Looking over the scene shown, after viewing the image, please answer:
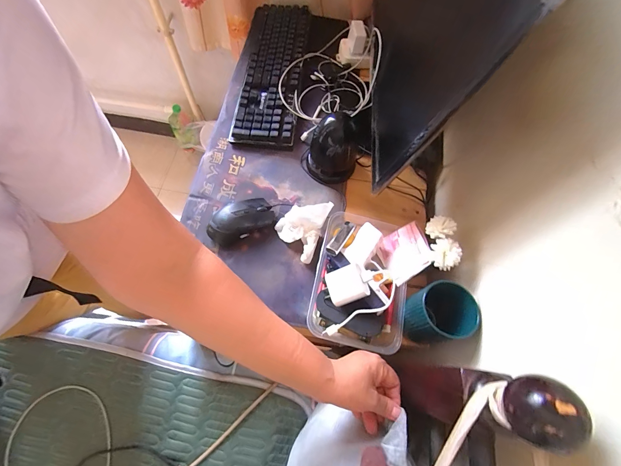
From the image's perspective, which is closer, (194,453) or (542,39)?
(542,39)

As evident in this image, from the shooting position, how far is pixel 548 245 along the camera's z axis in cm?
35.7

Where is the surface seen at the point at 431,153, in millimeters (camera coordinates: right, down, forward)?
(223, -147, 550)

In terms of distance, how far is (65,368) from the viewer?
58.1 cm

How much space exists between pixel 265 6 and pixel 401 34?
0.397 m

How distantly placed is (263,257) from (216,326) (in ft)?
0.709

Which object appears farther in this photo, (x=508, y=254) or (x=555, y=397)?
(x=508, y=254)

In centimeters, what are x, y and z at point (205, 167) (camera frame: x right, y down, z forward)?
(-20.5, -12.7, 57.1)

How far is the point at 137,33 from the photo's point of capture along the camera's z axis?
95.6 centimetres

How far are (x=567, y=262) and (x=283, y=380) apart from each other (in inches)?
14.02

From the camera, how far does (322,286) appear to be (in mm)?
475

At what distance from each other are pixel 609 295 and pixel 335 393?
0.323 meters

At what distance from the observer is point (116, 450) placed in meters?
0.535

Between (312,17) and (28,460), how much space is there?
1.129 m

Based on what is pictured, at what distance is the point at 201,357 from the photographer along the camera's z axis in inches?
23.66

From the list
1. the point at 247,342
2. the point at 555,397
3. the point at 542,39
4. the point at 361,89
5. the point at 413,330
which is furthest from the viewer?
the point at 361,89

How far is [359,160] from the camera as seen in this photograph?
0.607 meters

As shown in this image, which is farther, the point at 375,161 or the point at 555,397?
the point at 375,161

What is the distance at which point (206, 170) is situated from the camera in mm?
569

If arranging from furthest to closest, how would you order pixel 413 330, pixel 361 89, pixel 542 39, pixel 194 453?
1. pixel 361 89
2. pixel 194 453
3. pixel 542 39
4. pixel 413 330

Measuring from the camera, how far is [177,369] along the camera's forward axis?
1.934 ft

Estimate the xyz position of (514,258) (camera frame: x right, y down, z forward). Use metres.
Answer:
(0.263, 0.033, 0.390)

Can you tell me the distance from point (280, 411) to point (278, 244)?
1.057ft
